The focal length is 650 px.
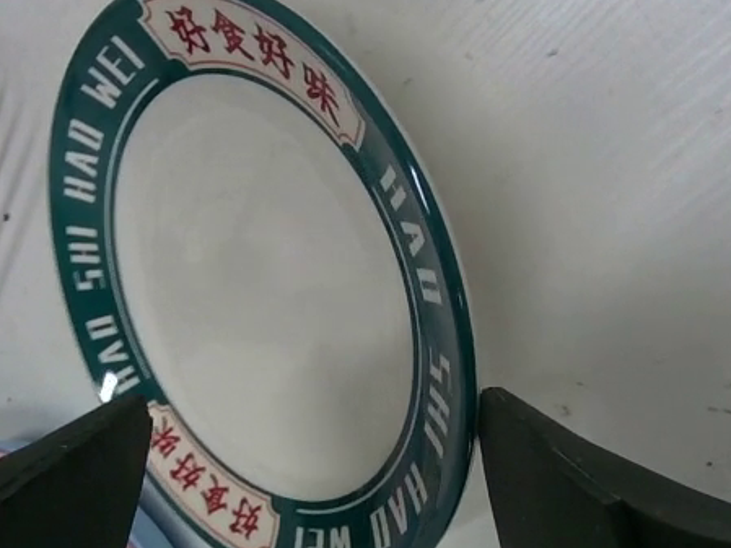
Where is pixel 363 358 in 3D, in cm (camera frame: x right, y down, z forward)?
(-0.1, 2.9, 21.8)

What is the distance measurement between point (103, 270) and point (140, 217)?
1.19 inches

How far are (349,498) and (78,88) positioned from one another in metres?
0.171

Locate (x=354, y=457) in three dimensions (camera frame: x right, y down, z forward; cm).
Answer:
(-0.4, 6.6, 22.8)

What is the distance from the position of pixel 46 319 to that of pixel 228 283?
0.392 ft

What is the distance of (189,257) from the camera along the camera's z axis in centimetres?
24.1

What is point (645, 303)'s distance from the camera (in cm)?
18.0

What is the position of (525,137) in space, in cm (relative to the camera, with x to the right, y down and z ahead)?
(4.3, -3.7, 18.2)

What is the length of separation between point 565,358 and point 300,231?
0.094m

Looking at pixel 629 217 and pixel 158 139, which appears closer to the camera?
pixel 629 217

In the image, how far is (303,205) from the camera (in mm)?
214

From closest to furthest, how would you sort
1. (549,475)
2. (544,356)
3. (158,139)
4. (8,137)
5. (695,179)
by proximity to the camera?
(549,475) < (695,179) < (544,356) < (158,139) < (8,137)

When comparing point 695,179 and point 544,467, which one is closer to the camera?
point 544,467

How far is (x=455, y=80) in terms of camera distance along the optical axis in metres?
0.186

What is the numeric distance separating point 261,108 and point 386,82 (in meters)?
0.041

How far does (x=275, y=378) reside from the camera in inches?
9.40

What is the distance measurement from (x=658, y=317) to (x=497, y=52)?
84 millimetres

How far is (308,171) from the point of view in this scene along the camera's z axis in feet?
0.684

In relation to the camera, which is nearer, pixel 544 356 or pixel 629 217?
pixel 629 217

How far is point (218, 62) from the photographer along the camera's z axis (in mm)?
197

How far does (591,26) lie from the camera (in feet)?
0.549

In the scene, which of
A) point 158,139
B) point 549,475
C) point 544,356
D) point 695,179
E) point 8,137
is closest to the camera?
point 549,475

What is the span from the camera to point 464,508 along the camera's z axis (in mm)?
224
